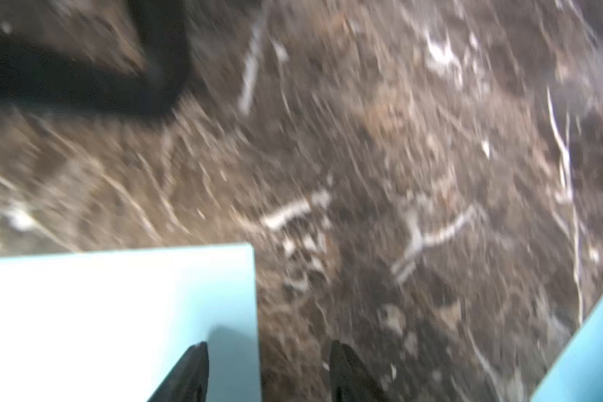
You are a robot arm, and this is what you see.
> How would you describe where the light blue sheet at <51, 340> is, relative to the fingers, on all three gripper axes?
0.081 m left / 0.006 m up / 0.000 m forward
